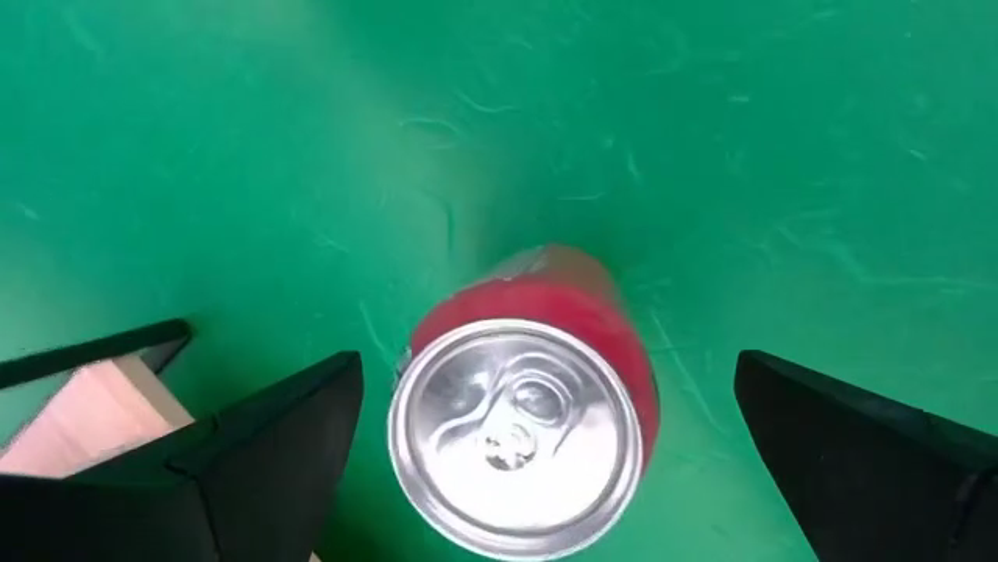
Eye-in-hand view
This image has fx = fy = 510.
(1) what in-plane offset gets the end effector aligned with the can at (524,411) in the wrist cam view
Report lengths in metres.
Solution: left by 0.005 m, down by 0.010 m
